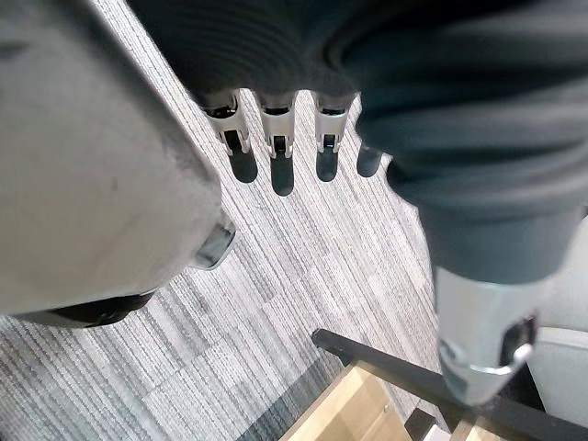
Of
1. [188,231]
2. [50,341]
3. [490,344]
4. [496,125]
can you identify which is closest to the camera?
[496,125]

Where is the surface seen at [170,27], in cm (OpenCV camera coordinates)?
(-2.4, -3.7, 5.1)

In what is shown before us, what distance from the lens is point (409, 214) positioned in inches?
23.58

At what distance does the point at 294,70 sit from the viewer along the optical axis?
6.0 cm

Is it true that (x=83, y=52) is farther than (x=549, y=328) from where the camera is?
No

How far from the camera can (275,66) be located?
0.06 meters

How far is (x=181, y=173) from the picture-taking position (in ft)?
0.28

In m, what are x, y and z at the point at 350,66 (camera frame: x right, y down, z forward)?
(0.008, -0.028, 0.047)

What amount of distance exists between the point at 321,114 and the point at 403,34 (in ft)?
0.22

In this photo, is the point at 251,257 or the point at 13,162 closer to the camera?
the point at 13,162

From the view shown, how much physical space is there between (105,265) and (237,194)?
14.15 inches

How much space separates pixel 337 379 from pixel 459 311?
1.201ft

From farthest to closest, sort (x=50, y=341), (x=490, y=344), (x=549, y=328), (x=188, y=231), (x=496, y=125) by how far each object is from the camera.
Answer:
1. (x=549, y=328)
2. (x=50, y=341)
3. (x=188, y=231)
4. (x=490, y=344)
5. (x=496, y=125)

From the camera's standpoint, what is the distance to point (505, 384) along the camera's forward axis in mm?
635

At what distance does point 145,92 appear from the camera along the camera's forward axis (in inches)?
2.67

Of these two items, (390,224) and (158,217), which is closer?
(158,217)

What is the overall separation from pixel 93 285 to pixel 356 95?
0.09 metres

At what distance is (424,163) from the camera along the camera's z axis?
0.153ft

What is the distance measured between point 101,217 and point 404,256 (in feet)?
1.91

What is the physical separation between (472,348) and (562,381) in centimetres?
62.7

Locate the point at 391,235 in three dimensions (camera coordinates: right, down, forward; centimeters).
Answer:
(18.6, 1.3, 56.7)

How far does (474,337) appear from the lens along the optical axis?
2.71 inches

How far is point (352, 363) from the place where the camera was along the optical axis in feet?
1.23
